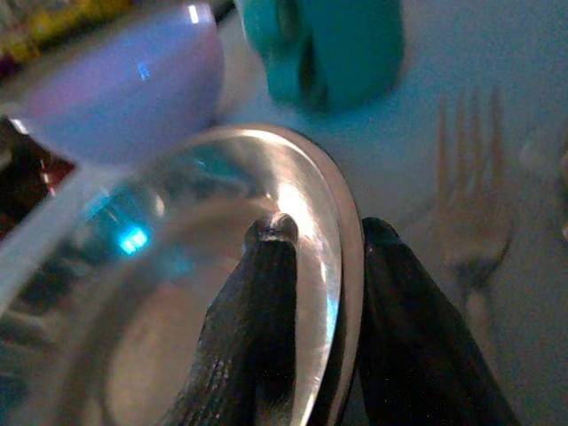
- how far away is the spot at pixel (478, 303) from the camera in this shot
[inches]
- 4 in
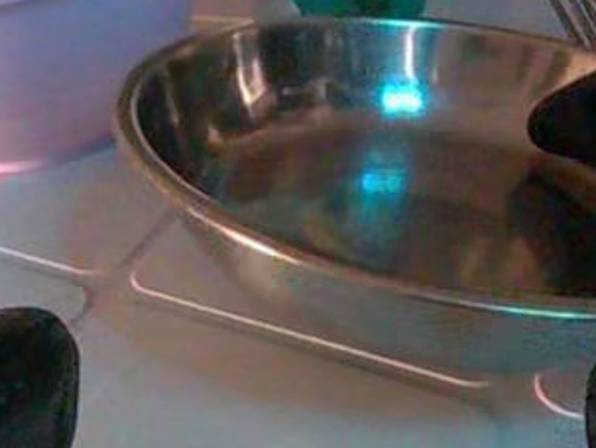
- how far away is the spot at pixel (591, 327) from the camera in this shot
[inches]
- 5 in
